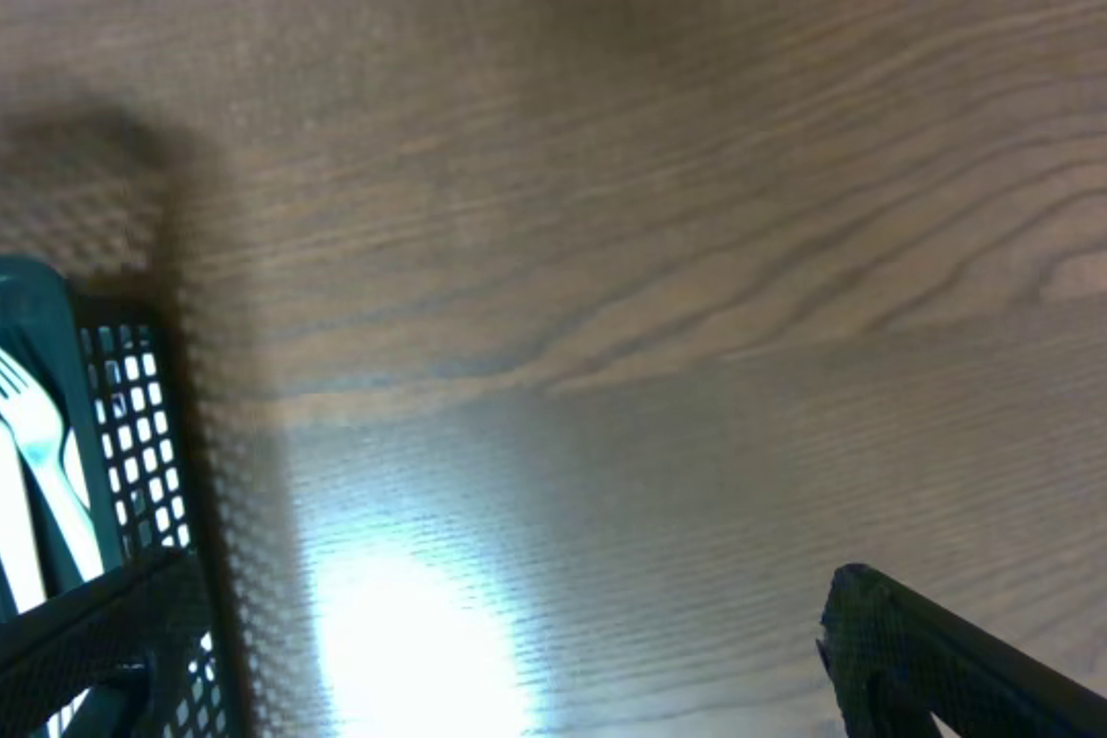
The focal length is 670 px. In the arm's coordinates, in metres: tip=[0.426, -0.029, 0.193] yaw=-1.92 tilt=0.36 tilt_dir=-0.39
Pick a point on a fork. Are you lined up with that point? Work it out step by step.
Fork: at (19, 398)
Spot straight below the gripper: (503, 412)
Gap right in the picture: about -0.211 m
Gap up in the picture: about 0.005 m
Picture right, in the arm's axes = (cos(yaw), sin(yaw)) = (cos(-1.92), sin(-1.92)) = (-0.342, -0.940)
Picture up, in the arm's axes = (-sin(yaw), cos(yaw)) = (0.940, -0.342)
Move = gap right * picture right + gap up * picture up = -0.211 * (-0.342, -0.940) + 0.005 * (0.940, -0.342) = (0.077, 0.197) m
New position = tip + move = (0.426, -0.029) + (0.077, 0.197) = (0.503, 0.168) m
Distance to move = sqrt(0.077^2 + 0.197^2) = 0.212 m
Lined up (within 0.02 m)? 0.212 >= 0.02, so no
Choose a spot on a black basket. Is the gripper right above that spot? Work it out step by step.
Black basket: at (134, 499)
Spot straight below the gripper: (503, 412)
Gap right in the picture: about -0.134 m
Gap up in the picture: about -0.026 m
Picture right, in the arm's axes = (cos(yaw), sin(yaw)) = (cos(-1.92), sin(-1.92)) = (-0.342, -0.940)
Picture up, in the arm's axes = (-sin(yaw), cos(yaw)) = (0.940, -0.342)
Move = gap right * picture right + gap up * picture up = -0.134 * (-0.342, -0.940) + (-0.026) * (0.940, -0.342) = (0.021, 0.135) m
New position = tip + move = (0.426, -0.029) + (0.021, 0.135) = (0.447, 0.106) m
Distance to move = sqrt(0.021^2 + 0.135^2) = 0.137 m
Lined up (within 0.02 m)? 0.137 >= 0.02, so no
